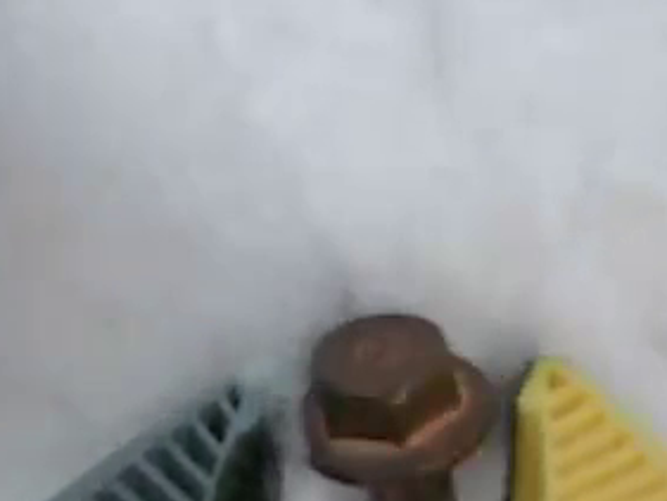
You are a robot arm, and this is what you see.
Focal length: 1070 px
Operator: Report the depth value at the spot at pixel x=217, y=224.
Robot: 4.8in
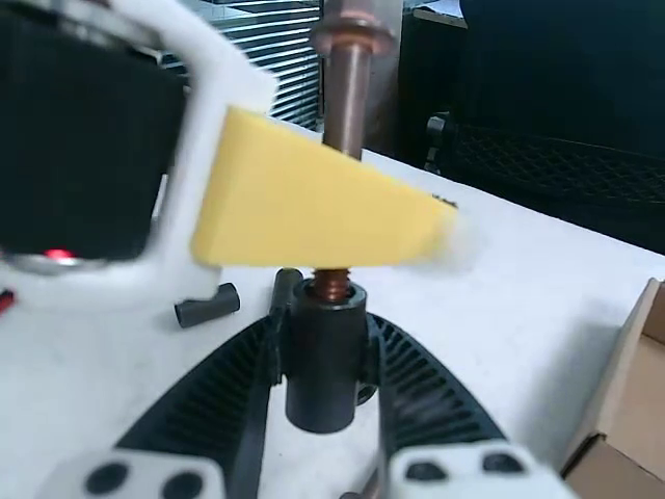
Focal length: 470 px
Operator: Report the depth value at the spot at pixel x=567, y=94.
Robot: 26.9in
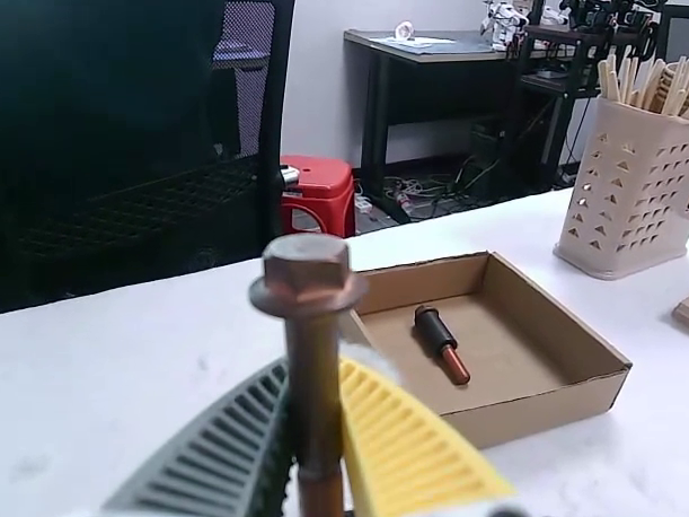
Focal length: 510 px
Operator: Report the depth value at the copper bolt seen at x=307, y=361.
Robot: 4.2in
